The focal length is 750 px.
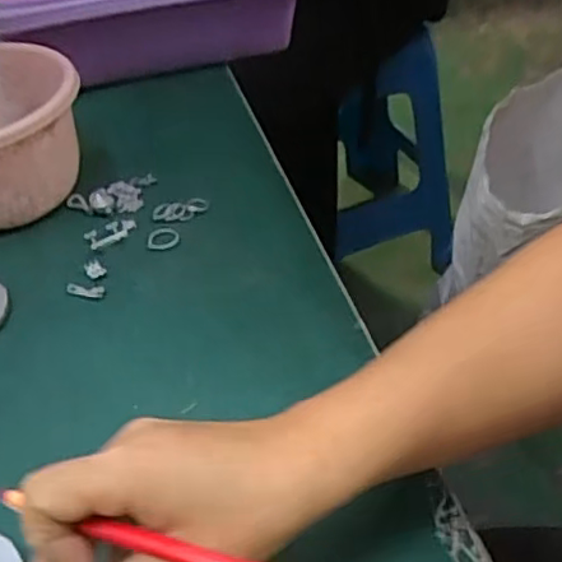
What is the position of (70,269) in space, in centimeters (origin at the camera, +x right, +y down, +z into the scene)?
(-14.6, -0.6, 54.3)

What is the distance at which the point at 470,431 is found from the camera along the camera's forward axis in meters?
0.320

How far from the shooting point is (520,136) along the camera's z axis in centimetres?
105.0

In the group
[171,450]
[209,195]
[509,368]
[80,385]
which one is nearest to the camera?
[171,450]

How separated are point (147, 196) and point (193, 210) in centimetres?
4.5

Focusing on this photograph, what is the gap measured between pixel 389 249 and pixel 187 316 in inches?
41.19

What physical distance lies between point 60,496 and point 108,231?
31.6 cm

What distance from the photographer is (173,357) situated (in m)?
0.485

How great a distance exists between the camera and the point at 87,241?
564mm

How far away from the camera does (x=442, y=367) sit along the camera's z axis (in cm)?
31.6

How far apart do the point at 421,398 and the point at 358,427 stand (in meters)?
0.030

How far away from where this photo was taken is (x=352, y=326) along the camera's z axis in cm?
47.1

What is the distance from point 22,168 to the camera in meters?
0.559

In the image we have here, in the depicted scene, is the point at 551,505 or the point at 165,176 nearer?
the point at 551,505

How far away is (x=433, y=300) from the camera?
5.095ft

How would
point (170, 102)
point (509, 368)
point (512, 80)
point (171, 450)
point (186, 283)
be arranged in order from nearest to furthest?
point (171, 450)
point (509, 368)
point (186, 283)
point (170, 102)
point (512, 80)

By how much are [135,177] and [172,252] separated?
0.094 metres

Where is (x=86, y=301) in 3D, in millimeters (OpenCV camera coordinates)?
(-130, 15, 520)

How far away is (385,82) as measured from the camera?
4.258 ft

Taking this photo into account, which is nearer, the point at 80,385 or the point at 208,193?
the point at 80,385

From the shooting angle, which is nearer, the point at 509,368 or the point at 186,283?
the point at 509,368

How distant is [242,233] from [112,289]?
0.103 metres

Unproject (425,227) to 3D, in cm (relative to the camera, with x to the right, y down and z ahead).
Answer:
(29.3, -10.7, 151.0)
